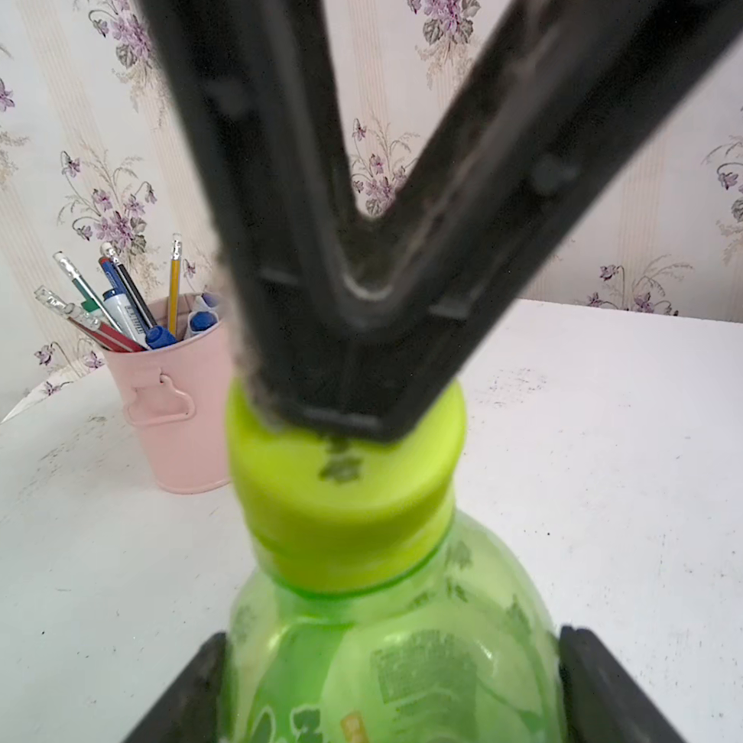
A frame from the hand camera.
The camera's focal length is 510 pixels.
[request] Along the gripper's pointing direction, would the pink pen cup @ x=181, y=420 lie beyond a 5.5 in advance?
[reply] Yes
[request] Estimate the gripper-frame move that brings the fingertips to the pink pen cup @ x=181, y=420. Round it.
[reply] Left by 15 cm / down by 11 cm / forward by 24 cm
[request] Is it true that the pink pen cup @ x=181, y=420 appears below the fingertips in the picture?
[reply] No
